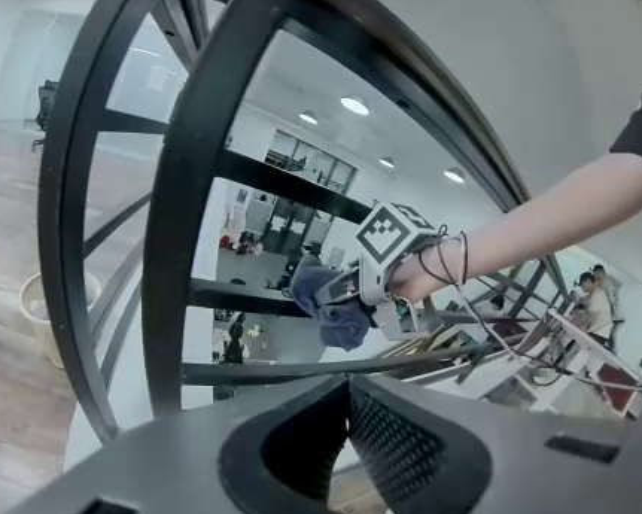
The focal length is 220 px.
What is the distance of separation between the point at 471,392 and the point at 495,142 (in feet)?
5.125

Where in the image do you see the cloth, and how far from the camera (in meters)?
(325, 312), 0.315 meters

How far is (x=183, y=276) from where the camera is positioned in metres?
0.256

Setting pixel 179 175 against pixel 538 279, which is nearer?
pixel 179 175

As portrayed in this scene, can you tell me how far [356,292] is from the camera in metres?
0.298

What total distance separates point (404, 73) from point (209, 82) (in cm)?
23.8

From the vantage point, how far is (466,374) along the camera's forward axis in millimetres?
1170

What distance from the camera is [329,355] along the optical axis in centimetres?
310.7

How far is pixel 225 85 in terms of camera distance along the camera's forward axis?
0.593 ft

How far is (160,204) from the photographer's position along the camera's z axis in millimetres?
212

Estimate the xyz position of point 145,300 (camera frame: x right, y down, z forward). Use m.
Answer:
(-0.226, 0.054, 0.252)

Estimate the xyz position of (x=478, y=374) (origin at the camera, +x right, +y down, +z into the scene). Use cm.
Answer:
(116.6, 89.1, 133.0)

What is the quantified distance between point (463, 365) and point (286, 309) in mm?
1377

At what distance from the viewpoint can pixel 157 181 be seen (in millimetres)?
203

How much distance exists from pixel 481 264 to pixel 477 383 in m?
1.643

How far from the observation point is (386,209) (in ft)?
0.866

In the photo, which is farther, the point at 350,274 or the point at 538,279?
the point at 538,279

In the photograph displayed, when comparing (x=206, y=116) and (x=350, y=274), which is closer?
(x=206, y=116)
